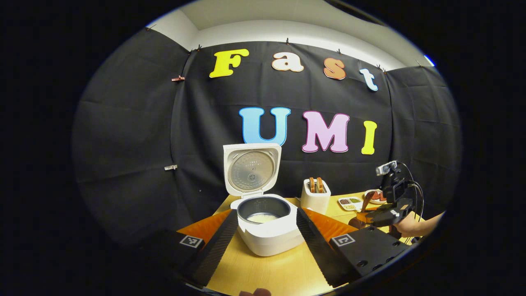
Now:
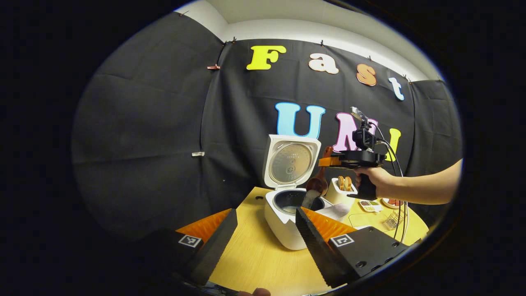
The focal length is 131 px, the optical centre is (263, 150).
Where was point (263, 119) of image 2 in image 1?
[229, 126]
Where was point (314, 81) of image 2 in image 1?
[278, 81]
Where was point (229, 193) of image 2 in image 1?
[207, 202]
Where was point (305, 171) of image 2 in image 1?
[270, 176]
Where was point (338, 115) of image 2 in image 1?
[305, 114]
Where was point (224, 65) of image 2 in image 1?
[188, 75]
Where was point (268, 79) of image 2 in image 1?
[231, 85]
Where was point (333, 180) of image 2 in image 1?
[305, 181]
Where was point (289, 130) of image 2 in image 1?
[255, 135]
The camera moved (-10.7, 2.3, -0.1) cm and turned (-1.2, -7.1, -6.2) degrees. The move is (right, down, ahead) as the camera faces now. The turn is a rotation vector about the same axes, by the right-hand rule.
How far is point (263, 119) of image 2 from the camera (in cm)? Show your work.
In image 1: (229, 126)
Lens distortion: too large to triangulate
Depth ≈ 84.6 cm
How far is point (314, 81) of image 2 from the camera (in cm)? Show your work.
In image 1: (278, 81)
Lens distortion: too large to triangulate
Depth ≈ 73.8 cm
